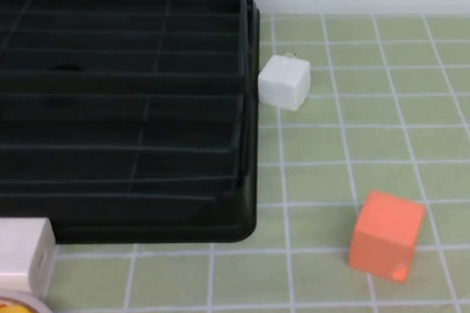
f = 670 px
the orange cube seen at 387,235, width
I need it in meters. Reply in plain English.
The breadth of the orange cube seen at 387,235 is about 0.035 meters.
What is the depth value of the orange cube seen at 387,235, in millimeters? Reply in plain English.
From the lens, the orange cube seen at 387,235 is about 384 millimeters away.
